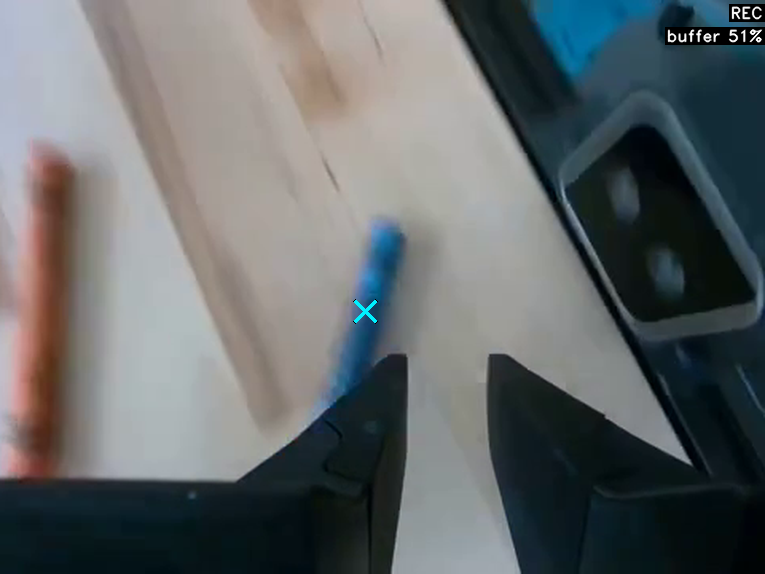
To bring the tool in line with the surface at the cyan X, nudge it left.
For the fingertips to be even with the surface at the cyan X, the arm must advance 20 mm.
